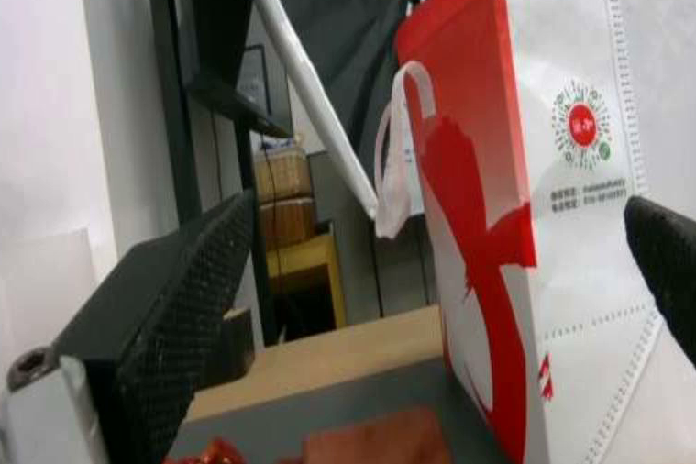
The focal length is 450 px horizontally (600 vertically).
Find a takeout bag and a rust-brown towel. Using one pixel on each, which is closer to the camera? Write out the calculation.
Takeout bag: at (586, 72), depth ≈ 30.0 cm
Rust-brown towel: at (396, 451), depth ≈ 39.0 cm
Depths: 30.0 < 39.0
Answer: takeout bag
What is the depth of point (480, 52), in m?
0.303
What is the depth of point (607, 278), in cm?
29.9
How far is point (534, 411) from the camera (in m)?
0.303
